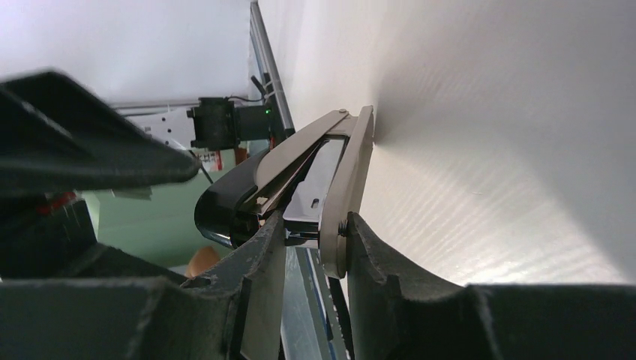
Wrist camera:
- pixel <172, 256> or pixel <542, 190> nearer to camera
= pixel <542, 190>
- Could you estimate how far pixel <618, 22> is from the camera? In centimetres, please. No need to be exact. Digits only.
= 10
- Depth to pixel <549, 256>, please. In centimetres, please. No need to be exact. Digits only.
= 13
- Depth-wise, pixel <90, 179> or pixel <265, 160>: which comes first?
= pixel <90, 179>
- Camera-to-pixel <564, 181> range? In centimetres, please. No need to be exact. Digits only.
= 12
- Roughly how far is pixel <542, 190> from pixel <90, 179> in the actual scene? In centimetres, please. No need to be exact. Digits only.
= 17
